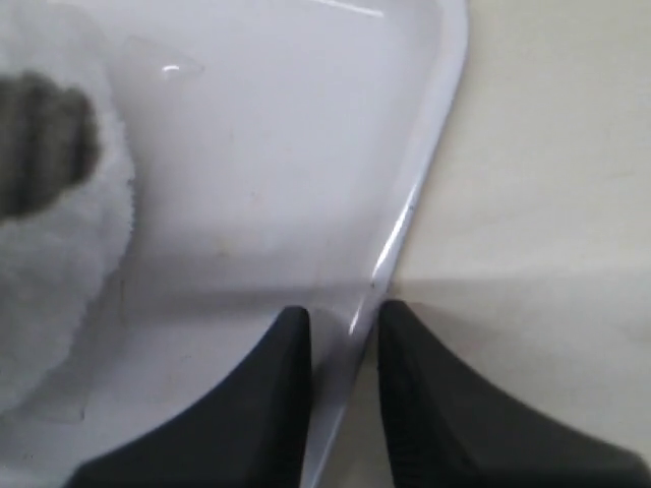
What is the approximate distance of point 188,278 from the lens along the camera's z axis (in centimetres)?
14.5

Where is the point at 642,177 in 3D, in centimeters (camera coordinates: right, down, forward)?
(7.9, -1.2, 12.5)

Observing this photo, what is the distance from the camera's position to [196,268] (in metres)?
0.145

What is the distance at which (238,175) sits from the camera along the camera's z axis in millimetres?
148

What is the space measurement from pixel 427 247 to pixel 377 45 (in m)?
0.061

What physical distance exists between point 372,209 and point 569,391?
0.065m

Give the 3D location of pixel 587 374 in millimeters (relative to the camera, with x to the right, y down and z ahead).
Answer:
(63, 36, 121)

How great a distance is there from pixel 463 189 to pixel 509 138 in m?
0.018

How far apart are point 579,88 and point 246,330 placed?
0.110 m

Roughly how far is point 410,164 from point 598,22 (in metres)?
0.062

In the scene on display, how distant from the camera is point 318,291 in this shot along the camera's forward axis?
0.136 m

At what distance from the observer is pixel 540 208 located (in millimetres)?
130

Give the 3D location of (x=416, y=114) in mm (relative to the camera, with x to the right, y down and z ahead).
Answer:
(25, -30, 138)

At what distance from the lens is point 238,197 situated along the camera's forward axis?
147 millimetres

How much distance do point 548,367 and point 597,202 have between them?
0.043m

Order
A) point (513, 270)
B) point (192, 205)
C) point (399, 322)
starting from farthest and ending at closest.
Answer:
point (192, 205) → point (513, 270) → point (399, 322)

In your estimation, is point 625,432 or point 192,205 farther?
point 192,205

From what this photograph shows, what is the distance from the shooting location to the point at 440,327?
130mm

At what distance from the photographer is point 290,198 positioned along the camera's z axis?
144 millimetres

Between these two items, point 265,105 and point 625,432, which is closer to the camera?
point 625,432

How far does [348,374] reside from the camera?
0.128 metres

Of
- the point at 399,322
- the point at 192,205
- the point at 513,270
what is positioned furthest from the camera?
the point at 192,205

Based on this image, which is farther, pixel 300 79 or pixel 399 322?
pixel 300 79
